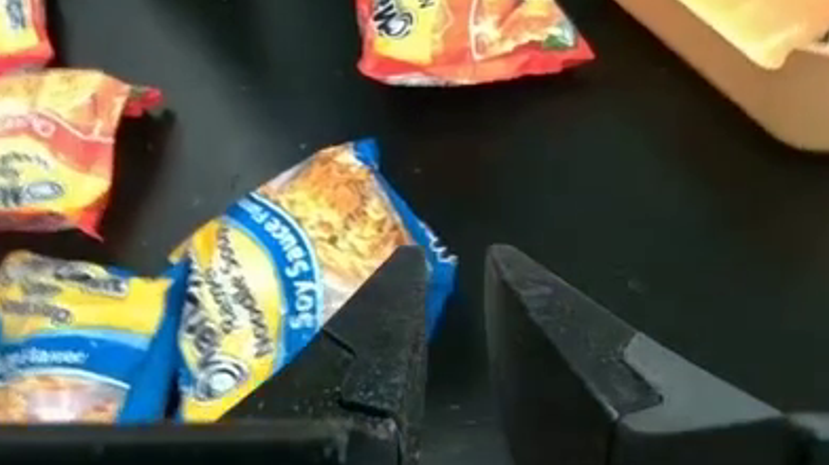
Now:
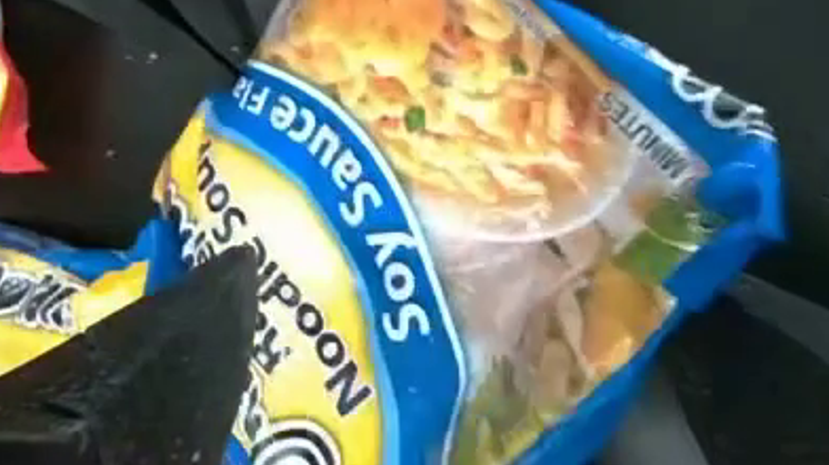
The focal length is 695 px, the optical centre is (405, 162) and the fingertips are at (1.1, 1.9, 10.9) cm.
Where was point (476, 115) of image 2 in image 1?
[357, 244]
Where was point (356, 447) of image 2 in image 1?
[258, 372]
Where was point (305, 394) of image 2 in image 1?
[240, 347]
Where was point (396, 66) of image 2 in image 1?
[331, 218]
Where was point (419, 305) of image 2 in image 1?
[310, 314]
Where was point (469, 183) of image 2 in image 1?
[345, 268]
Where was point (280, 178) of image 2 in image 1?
[261, 251]
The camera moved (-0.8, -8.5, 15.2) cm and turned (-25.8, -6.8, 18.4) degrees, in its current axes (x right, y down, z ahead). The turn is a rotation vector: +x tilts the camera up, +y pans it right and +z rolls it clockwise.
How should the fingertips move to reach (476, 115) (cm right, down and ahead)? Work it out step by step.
In image 1: (357, 244)
Lens distortion: small
Corrected for the turn = (357, 244) rotated by (25.8, 6.8, -18.4) degrees = (417, -75)
Parallax in y = -75 - 115 = -190 px
Pixels from centre = -75 - 162 = -237 px
Depth = (focal length * move down - pixels from centre * move ahead) / parallax = (695 * (-8.5) - (-237) * 15.2) / (-190) = (-5907.5 - (-3602.4)) / (-190) = -2305.1 / (-190) = 12.1 cm
Right of the camera = (x - centre x) * depth / focal length = (476 - 405) * 12.1 / 695 = 1.2 cm
Down from the camera = (y - centre y) * depth / focal length = (115 - 162) * 12.1 / 695 = -0.8 cm
From the fingertips = (right, down, depth) - fingertips = (1.2, -0.8, 12.1) - (1.1, 1.9, 10.9) = (0.1, -2.7, 1.2) cm
If I closed now, would that point be between the fingertips? no
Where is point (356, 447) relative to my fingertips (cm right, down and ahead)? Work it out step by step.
In image 1: (258, 372)
Lens distortion: small
Corrected for the turn = (258, 372) rotated by (25.8, 6.8, -18.4) degrees = (367, 77)
Parallax in y = 77 - 447 = -370 px
Pixels from centre = 77 - 162 = -85 px
Depth = (focal length * move down - pixels from centre * move ahead) / parallax = (695 * (-8.5) - (-85) * 15.2) / (-370) = (-5907.5 - (-1292)) / (-370) = -4615.5 / (-370) = 12.5 cm
Right of the camera = (x - centre x) * depth / focal length = (356 - 405) * 12.5 / 695 = -0.9 cm
Down from the camera = (y - centre y) * depth / focal length = (447 - 162) * 12.5 / 695 = 5.1 cm
From the fingertips = (right, down, depth) - fingertips = (-0.9, 5.1, 12.5) - (1.1, 1.9, 10.9) = (-2.0, 3.2, 1.6) cm
If I closed now, would that point be between the fingertips? no
